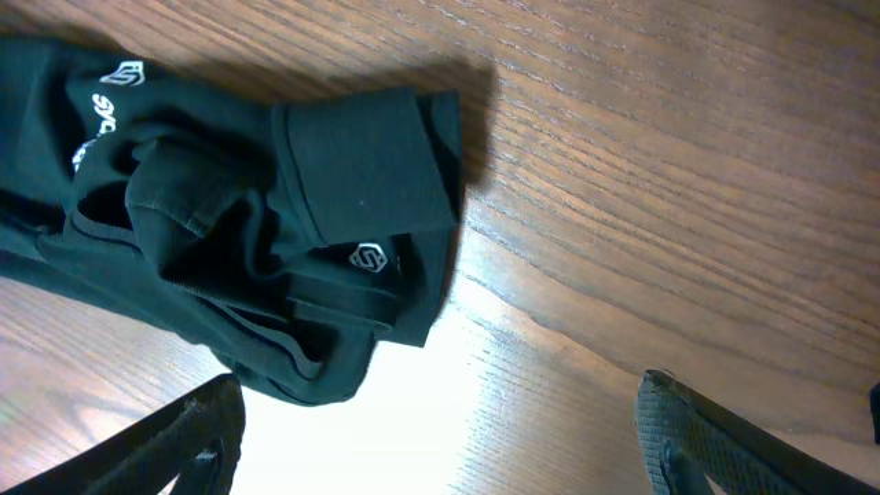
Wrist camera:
Prompt: Advance the TCP 0.31 meters along its approach direction: would it remain short of the white logo at x=367, y=259? True or false?
Response: false

Prompt: Align with the white logo at x=367, y=259: left or right?
Response: left

